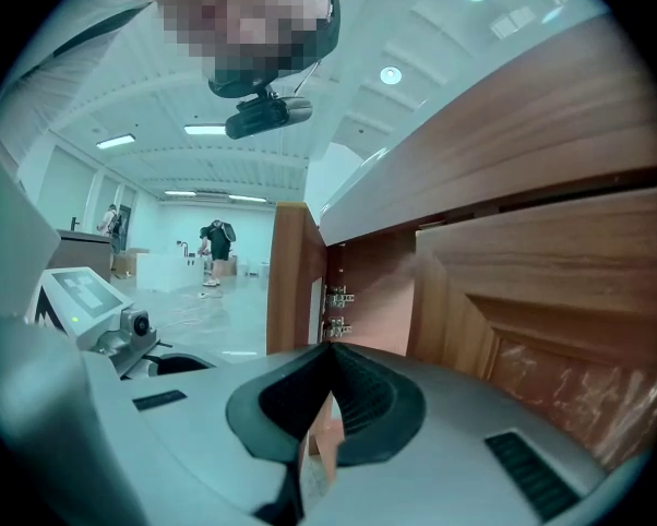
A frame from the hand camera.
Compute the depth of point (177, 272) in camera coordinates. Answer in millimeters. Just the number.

2400

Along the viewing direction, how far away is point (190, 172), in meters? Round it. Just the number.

3.65

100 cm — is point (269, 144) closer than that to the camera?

No

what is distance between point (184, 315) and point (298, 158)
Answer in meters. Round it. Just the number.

3.67

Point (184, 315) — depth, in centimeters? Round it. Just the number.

149

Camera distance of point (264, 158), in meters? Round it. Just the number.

3.19

